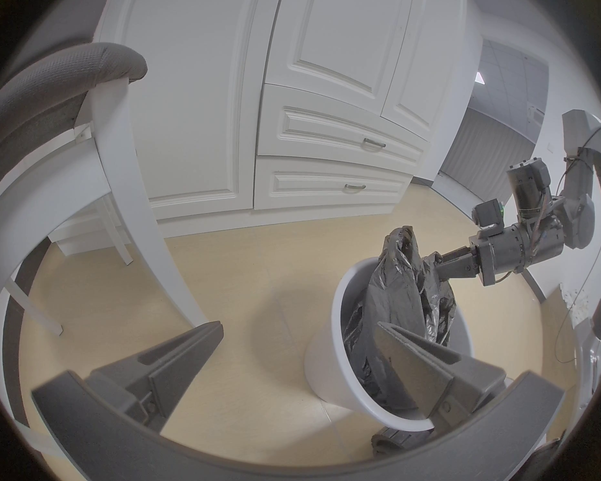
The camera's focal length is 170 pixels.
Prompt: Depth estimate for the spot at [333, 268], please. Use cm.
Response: 53.0 cm

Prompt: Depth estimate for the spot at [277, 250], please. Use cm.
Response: 54.3 cm

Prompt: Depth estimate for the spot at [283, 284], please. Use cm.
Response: 45.3 cm

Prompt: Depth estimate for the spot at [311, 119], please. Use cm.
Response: 39.7 cm

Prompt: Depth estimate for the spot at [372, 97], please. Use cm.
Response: 40.5 cm

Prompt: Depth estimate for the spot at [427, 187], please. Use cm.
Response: 187.7 cm

